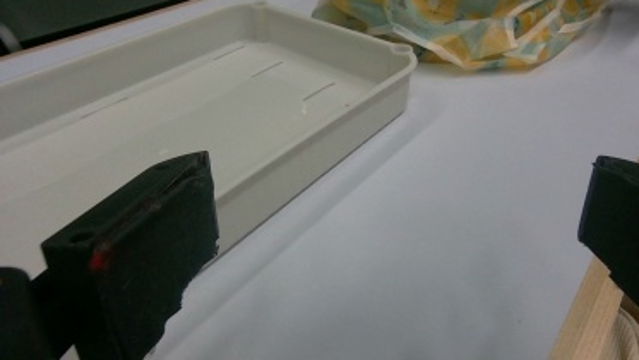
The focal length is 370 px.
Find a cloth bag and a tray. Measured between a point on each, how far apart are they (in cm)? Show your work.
Cloth bag: pixel (485, 14), depth ≈ 32.6 cm
Tray: pixel (252, 84), depth ≈ 30.8 cm
Offset in the image plane ≈ 21.0 cm
Depth offset = 32.6 − 30.8 = 1.8 cm
Distance = √(offset in the image plane² + depth offset²) = √(21.0² + 1.8²) = 21.1 cm
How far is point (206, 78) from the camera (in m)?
0.317
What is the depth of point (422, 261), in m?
0.183
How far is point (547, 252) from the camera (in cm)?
18.5
